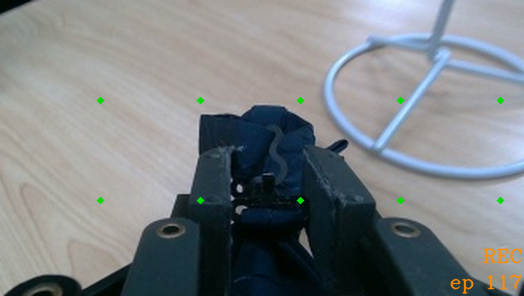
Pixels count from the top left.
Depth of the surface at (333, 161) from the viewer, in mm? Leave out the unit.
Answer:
97
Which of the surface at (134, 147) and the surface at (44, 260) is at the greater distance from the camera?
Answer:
surface at (134, 147)
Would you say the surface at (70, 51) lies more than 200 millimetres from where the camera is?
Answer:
Yes.
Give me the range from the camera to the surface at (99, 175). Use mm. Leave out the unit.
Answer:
198
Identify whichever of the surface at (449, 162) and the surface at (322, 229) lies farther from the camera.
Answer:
surface at (449, 162)
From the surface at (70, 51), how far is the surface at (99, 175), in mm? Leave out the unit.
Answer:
162
